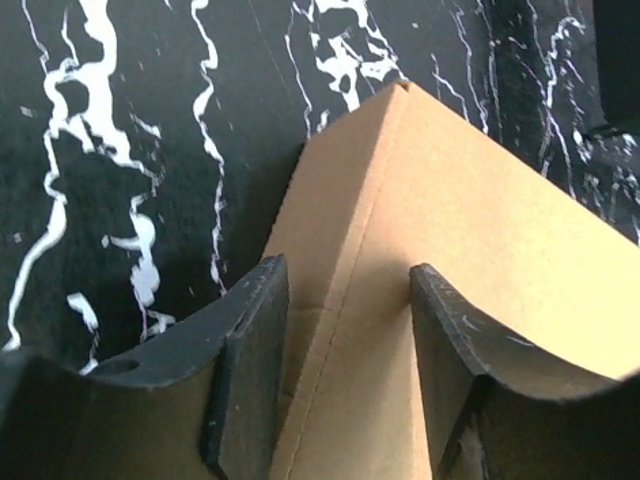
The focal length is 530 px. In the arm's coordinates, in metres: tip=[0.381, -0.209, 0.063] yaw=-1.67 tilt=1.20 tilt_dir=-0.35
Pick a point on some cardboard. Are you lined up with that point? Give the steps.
Cardboard: pixel (398, 188)
Where the gripper would land if lowered straight down: (352, 274)
Gap right in the picture ≈ 0.011 m
Gap up in the picture ≈ 0.025 m
Picture right, in the arm's axes = (cos(yaw), sin(yaw)) = (cos(-1.67), sin(-1.67)) = (-0.099, -0.995)
Picture up, in the arm's axes = (-sin(yaw), cos(yaw)) = (0.995, -0.099)
Move = gap right * picture right + gap up * picture up = 0.011 * (-0.099, -0.995) + 0.025 * (0.995, -0.099) = (0.024, -0.013) m
Goal = tip + move = (0.381, -0.209) + (0.024, -0.013) = (0.405, -0.222) m
Distance to move = sqrt(0.024^2 + (-0.013)^2) = 0.027 m
Lined up (within 0.02 m)? 0.027 >= 0.02, so no
